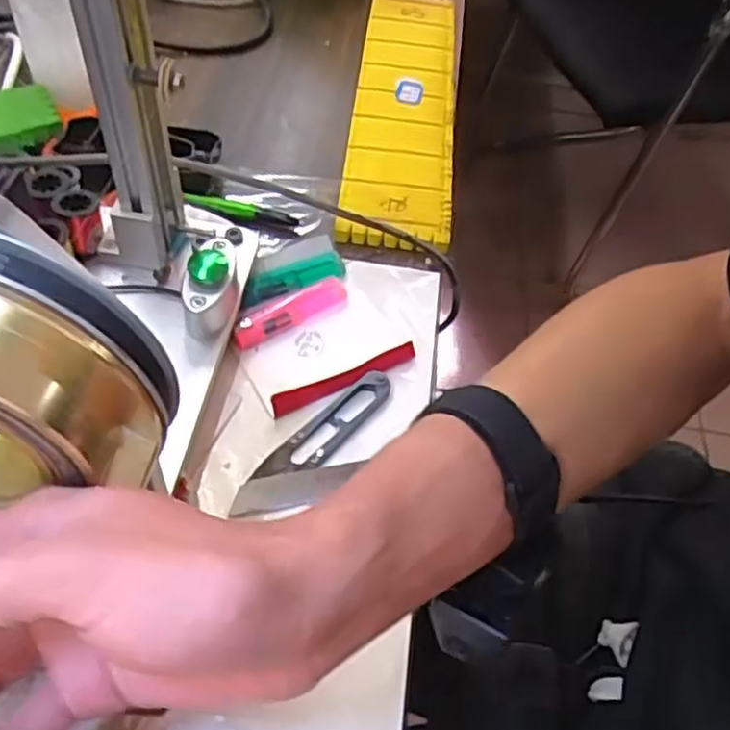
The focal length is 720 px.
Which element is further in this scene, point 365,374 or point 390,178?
point 390,178

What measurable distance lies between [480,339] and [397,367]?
0.843 meters

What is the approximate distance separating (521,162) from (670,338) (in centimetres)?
131.7

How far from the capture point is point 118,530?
7.81 inches

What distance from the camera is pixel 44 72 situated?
53.5cm

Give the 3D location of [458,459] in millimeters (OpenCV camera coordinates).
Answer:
(33, 32, 254)

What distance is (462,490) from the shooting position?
0.825 ft

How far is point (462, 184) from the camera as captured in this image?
1.549m

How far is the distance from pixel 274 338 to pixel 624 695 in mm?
289

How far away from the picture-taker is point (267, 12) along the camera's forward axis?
2.202 ft

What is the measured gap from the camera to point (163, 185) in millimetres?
420

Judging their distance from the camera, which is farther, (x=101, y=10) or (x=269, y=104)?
(x=269, y=104)

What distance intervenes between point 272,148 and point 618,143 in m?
1.195

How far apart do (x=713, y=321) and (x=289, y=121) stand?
37.8 centimetres

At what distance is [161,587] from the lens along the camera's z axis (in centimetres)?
19.1

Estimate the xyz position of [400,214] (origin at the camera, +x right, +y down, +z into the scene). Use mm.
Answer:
(26, -107, 507)

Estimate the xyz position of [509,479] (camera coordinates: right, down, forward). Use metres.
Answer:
(0.053, 0.041, 0.264)

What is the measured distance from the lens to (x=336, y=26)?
673 mm

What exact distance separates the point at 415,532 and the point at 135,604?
90 mm

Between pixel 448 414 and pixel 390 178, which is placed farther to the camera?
pixel 390 178

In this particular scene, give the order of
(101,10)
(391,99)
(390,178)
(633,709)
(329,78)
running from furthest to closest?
1. (329,78)
2. (391,99)
3. (390,178)
4. (633,709)
5. (101,10)

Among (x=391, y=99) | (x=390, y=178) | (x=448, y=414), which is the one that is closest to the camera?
(x=448, y=414)

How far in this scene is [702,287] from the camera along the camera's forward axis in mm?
335
